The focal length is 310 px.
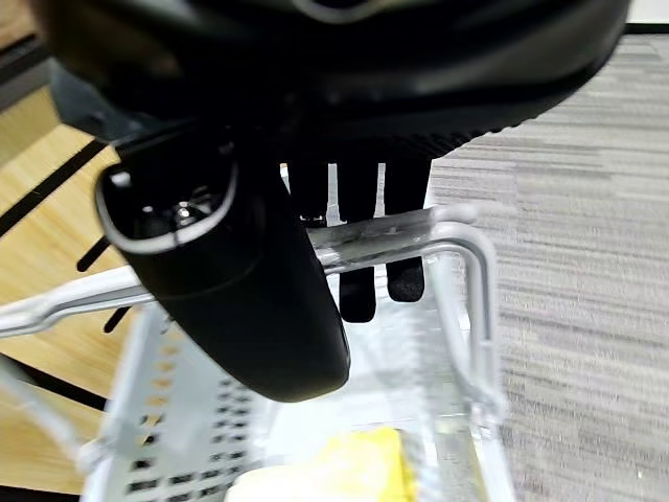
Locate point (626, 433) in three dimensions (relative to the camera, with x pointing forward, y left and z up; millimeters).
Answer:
(479, -453, -267)

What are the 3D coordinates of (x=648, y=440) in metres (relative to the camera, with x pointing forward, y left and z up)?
(0.468, -0.479, -0.274)

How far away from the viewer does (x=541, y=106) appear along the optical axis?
0.209ft

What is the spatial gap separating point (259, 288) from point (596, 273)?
0.83 meters

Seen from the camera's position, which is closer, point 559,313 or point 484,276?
point 484,276

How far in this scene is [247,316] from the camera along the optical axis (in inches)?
2.87

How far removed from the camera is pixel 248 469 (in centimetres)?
32.5

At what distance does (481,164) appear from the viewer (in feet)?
3.16

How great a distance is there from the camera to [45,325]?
0.16 m

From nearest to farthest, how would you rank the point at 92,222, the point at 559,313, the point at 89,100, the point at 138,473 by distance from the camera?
the point at 89,100 → the point at 138,473 → the point at 92,222 → the point at 559,313

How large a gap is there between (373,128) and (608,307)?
77.1cm

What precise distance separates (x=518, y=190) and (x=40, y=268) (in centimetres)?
100.3

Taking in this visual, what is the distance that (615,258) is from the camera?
67.9 cm

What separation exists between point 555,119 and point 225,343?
1.32m

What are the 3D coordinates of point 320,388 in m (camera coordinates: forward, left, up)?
(0.109, 0.004, -0.044)

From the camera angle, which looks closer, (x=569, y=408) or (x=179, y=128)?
(x=179, y=128)

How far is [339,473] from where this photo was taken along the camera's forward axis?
0.31 m

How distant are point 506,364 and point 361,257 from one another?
59.9 centimetres

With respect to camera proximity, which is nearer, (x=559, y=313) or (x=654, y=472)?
(x=654, y=472)

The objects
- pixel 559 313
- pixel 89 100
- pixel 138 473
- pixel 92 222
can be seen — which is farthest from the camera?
pixel 559 313

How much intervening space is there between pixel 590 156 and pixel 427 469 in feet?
3.27

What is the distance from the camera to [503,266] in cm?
71.9

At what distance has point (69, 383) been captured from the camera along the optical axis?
0.41 meters
